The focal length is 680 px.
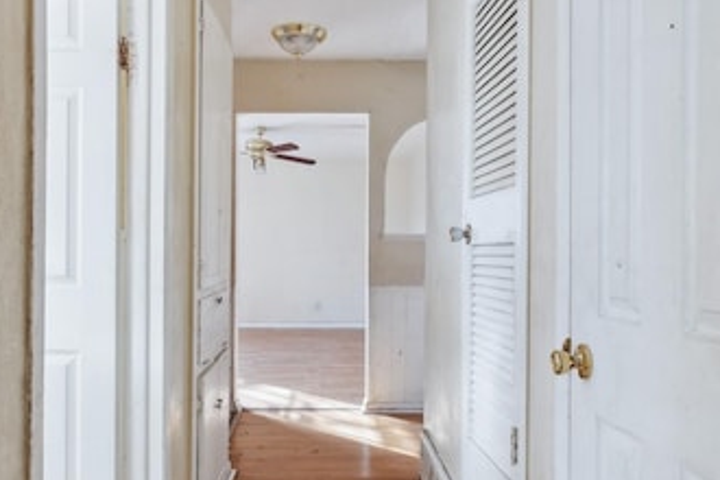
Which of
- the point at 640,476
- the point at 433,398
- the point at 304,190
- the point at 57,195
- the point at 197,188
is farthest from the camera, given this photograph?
the point at 304,190

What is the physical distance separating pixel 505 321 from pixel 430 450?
1.36 m

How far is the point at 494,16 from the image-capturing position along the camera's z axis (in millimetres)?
2106

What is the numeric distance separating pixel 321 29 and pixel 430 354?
1.98 metres

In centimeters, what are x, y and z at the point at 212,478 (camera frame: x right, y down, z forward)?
(-63, 101, 280)

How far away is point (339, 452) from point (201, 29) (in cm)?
239

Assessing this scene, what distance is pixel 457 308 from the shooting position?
2593 mm

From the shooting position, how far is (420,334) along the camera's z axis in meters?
4.71

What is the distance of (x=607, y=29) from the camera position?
3.82 feet

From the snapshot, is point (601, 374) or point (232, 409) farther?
point (232, 409)

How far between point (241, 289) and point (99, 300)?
806cm

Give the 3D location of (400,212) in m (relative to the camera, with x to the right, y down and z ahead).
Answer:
(0.45, -0.30, 7.77)

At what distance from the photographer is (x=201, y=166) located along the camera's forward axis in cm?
253

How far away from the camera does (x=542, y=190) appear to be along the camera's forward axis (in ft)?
5.27

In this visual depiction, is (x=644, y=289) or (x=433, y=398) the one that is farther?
(x=433, y=398)

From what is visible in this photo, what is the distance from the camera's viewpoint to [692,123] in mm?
914

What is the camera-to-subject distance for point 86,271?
1935mm

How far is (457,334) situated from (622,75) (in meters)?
1.60

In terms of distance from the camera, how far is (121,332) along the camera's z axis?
1.96 metres

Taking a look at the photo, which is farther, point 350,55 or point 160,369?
point 350,55

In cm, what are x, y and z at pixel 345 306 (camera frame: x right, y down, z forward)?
(-23, 101, 1011)

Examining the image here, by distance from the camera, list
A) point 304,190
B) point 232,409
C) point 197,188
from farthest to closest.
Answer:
point 304,190, point 232,409, point 197,188

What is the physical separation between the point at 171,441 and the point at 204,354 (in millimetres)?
558
